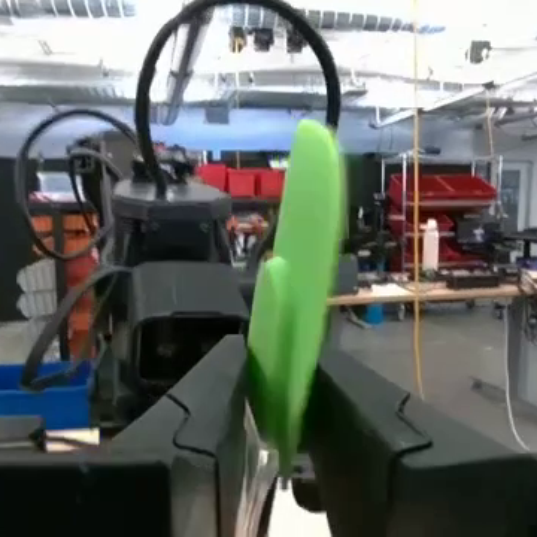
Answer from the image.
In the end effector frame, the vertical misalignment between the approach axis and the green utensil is 16 mm up.
